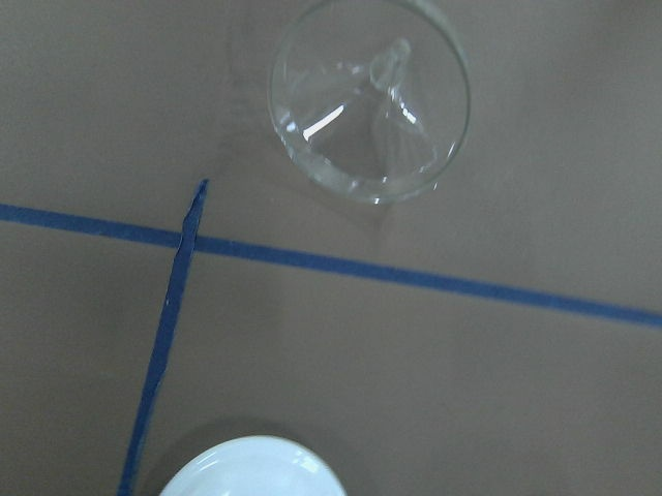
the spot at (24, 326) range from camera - 272 mm
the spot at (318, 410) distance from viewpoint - 295 mm
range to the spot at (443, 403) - 312 mm
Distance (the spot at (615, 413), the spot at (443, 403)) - 131 mm
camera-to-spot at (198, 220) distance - 307 mm
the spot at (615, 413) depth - 337 mm
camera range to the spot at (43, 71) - 310 mm
